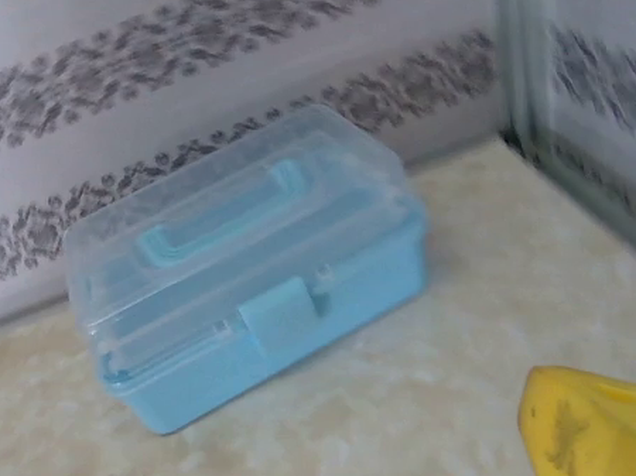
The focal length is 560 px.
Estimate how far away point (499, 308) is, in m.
0.410
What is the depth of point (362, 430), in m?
0.372
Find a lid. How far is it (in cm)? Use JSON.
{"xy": [290, 199], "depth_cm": 39.8}
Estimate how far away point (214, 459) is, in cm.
38.9
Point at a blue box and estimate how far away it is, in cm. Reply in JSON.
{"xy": [214, 277], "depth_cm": 37.3}
